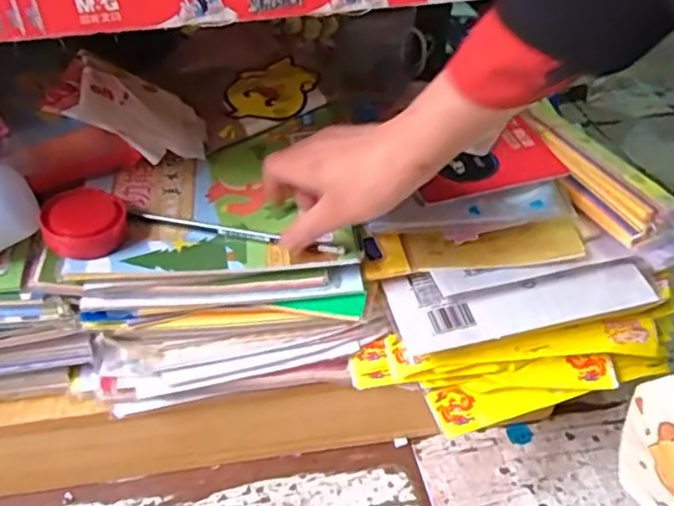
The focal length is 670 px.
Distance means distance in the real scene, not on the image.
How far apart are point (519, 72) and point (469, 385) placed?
0.29 m

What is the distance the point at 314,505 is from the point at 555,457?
9.61 inches

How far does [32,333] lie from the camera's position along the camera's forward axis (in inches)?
19.91

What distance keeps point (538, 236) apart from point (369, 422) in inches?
9.66

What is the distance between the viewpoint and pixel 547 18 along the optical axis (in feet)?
1.01

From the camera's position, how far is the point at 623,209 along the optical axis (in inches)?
21.20

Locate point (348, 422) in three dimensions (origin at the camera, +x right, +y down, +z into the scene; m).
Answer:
(0.011, 0.164, 0.645)

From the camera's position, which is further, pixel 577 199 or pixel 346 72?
pixel 346 72

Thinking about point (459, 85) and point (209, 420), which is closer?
point (459, 85)

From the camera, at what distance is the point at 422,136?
0.38m

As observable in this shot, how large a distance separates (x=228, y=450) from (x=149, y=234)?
240 mm

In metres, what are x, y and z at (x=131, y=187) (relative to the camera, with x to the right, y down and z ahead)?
(-0.168, -0.054, 0.542)

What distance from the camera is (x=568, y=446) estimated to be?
0.68 m

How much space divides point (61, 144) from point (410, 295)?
0.986 feet

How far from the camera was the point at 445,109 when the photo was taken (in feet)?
1.22

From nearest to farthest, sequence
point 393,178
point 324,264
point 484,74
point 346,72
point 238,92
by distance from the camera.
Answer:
point 484,74, point 393,178, point 324,264, point 238,92, point 346,72

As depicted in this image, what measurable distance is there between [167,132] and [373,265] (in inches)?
7.82

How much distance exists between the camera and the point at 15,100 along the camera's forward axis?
51.7cm

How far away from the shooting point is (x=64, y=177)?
20.98 inches

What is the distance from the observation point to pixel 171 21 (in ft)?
1.20

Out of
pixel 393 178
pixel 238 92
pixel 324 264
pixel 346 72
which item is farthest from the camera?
pixel 346 72

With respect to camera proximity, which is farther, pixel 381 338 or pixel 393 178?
pixel 381 338

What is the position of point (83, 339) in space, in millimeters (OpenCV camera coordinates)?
(-201, 69, 524)
